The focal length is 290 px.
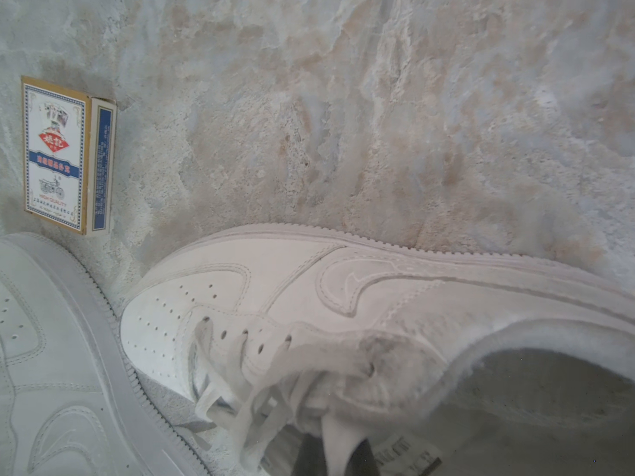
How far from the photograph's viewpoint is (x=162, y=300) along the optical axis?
166mm

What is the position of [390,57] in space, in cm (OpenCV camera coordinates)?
(3.7, -8.5, 15.0)

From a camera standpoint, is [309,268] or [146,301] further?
[146,301]

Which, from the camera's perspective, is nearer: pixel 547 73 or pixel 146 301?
pixel 547 73

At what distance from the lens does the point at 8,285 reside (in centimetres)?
20.0

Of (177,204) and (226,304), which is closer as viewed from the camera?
(226,304)

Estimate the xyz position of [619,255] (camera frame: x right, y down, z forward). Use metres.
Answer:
(0.147, 0.008, 0.132)

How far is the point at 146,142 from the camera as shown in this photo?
197 mm

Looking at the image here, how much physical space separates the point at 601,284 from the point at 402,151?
10.7 centimetres

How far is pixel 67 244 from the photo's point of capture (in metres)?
0.234

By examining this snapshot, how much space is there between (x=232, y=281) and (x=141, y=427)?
6.10 inches

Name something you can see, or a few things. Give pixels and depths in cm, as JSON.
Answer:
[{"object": "playing-card box", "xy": [62, 156], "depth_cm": 19.7}]

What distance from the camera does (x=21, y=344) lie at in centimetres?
19.1

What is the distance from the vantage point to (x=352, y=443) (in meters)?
0.069

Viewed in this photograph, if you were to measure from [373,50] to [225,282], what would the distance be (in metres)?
0.134

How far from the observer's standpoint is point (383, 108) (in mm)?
154

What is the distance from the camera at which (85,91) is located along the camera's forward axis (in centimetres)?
20.5

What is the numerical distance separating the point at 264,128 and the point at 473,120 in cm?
11.3
